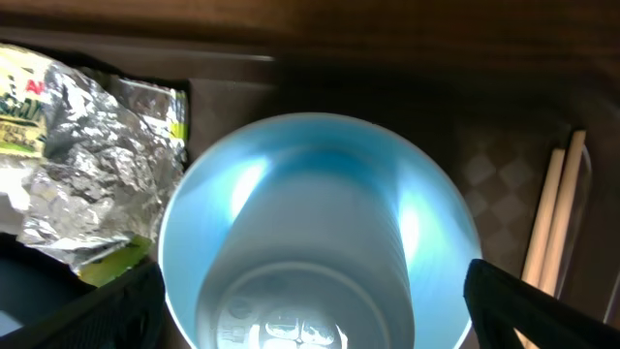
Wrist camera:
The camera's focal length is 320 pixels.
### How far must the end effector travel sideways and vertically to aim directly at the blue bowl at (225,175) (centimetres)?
left by 3.0 and up by 2.2

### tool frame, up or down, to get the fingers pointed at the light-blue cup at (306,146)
up

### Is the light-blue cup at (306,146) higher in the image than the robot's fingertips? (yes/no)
yes

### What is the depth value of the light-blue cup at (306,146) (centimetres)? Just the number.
11.0

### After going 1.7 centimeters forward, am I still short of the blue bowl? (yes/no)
yes

